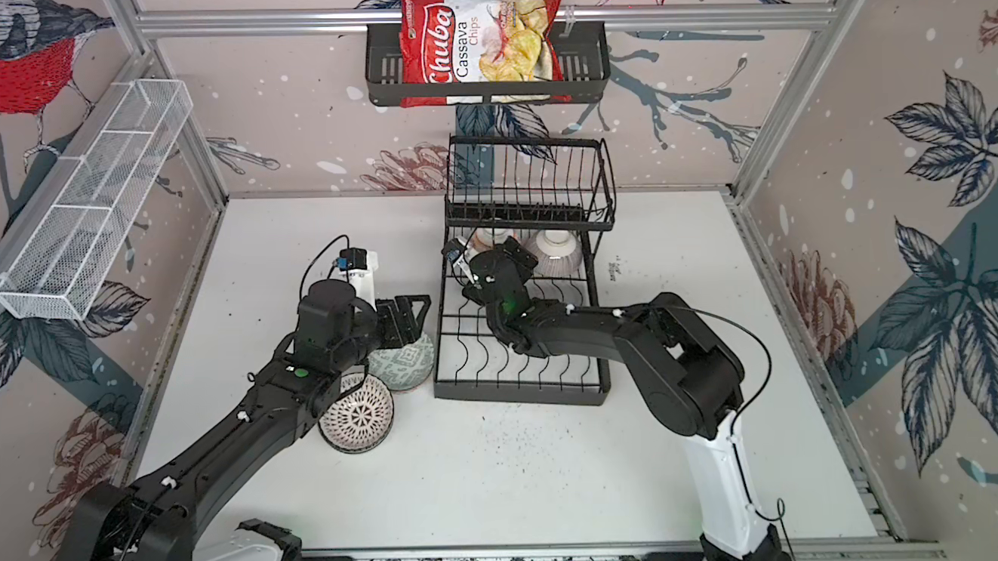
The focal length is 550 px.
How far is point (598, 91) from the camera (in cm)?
92.0
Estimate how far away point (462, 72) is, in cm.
89.0
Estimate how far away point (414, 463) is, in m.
0.863
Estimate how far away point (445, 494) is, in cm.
83.0
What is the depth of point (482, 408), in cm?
90.7
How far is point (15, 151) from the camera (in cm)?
72.2
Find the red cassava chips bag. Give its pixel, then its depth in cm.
(443, 36), 88.2 cm
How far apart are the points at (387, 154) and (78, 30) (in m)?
0.579
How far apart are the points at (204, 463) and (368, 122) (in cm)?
79.9
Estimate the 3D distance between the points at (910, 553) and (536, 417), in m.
0.555
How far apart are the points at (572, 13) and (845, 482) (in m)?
0.853
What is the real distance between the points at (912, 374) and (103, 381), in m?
1.243
